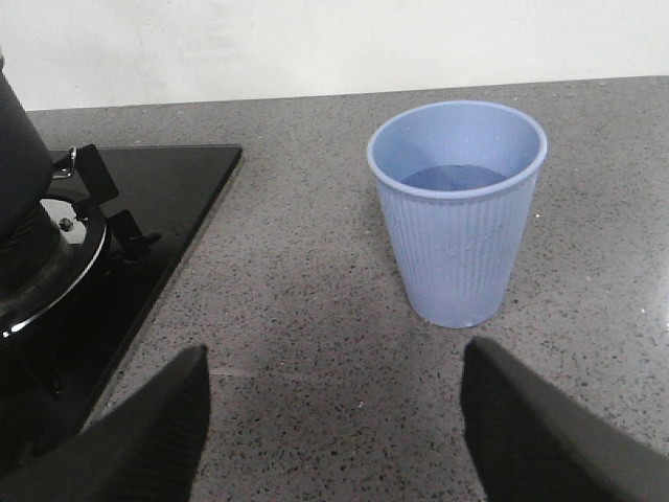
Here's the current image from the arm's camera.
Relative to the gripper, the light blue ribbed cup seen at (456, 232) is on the right.
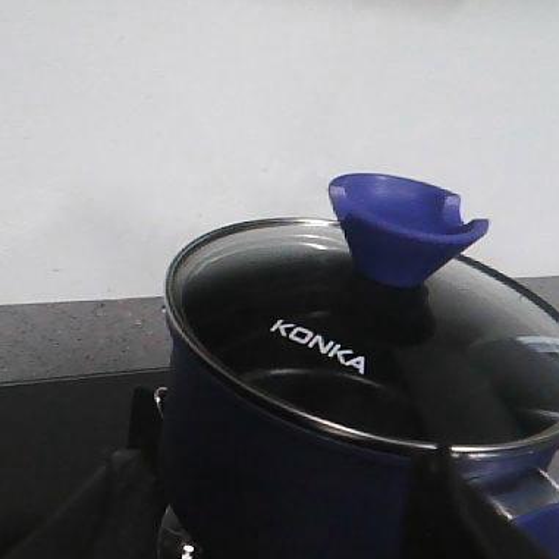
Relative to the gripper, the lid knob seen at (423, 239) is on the right.
